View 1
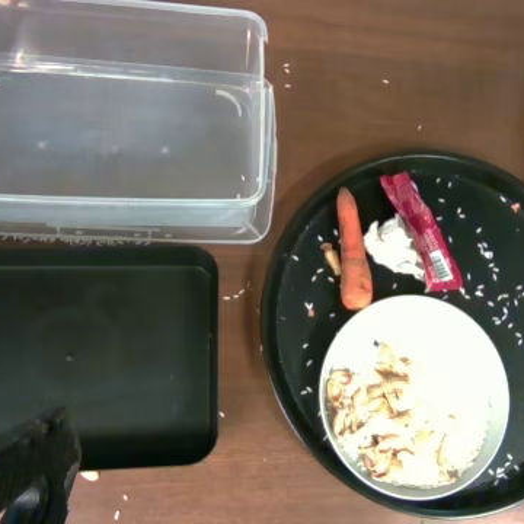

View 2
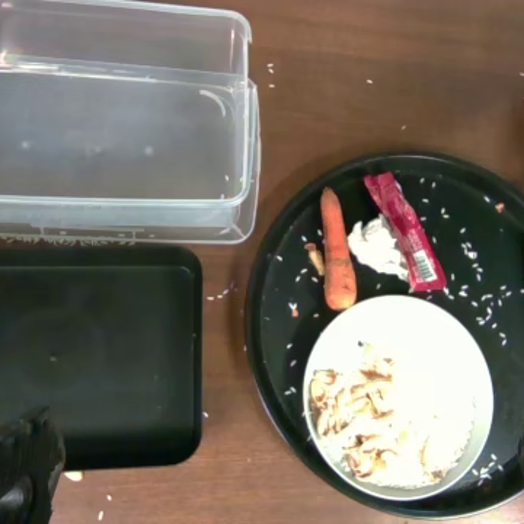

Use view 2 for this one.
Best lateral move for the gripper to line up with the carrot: right.
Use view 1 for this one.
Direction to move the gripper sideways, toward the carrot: right.
